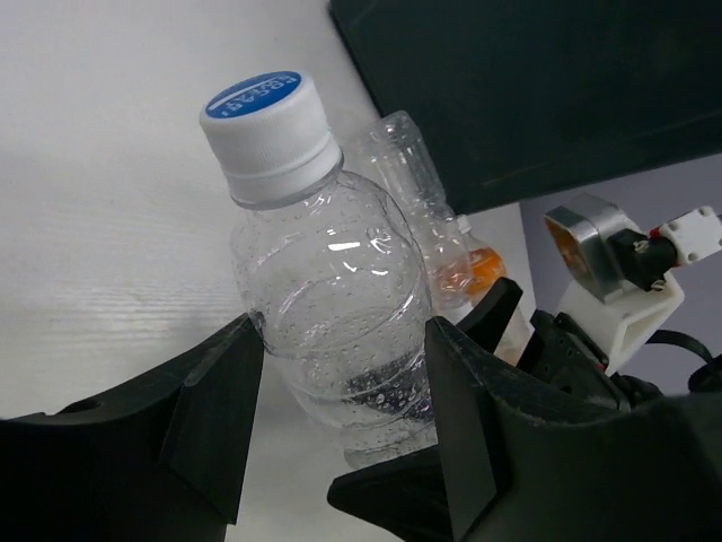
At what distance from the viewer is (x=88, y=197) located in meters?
0.242

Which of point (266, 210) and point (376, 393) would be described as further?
point (376, 393)

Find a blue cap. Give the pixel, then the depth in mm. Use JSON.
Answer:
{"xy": [261, 106], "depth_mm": 111}

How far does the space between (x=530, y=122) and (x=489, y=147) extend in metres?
0.044

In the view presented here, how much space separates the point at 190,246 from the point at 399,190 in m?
0.199

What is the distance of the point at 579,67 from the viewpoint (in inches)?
13.32

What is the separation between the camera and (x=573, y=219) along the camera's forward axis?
200mm

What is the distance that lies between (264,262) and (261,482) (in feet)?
0.682

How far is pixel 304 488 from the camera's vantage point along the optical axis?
1.010 feet

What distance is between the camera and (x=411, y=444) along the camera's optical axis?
0.610 feet

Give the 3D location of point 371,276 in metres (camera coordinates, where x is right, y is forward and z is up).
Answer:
(0.002, 0.139, 0.000)

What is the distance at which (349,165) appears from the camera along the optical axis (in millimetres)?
408

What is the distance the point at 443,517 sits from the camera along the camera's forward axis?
0.190 metres

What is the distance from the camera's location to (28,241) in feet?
0.713

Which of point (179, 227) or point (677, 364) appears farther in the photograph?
point (677, 364)

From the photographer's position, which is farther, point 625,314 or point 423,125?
point 423,125

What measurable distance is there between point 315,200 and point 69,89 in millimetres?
206

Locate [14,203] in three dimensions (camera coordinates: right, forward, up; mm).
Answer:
(-173, 216, 36)
